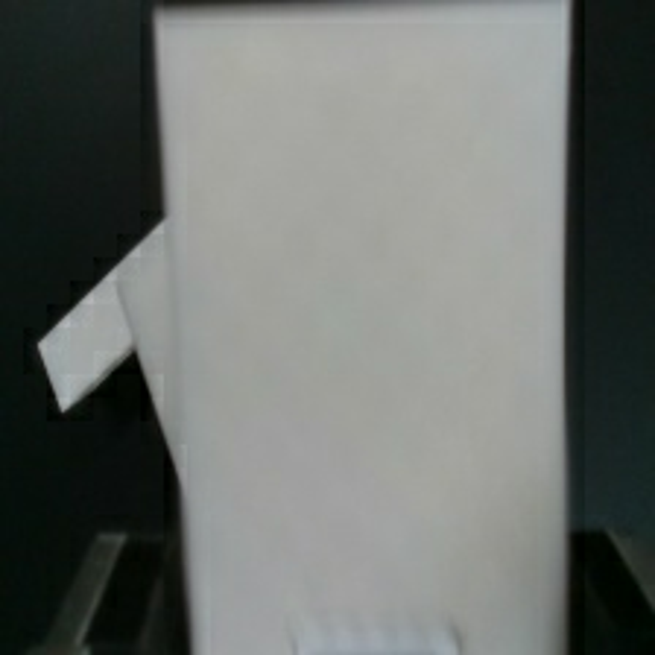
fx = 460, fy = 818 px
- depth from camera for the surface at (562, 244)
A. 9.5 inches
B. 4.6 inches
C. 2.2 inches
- A. 9.5 inches
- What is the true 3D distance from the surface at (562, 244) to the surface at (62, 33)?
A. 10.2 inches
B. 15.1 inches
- A. 10.2 inches
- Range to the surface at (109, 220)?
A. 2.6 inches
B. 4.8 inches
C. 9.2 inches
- C. 9.2 inches
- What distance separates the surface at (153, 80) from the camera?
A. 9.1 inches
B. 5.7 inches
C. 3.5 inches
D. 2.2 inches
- A. 9.1 inches
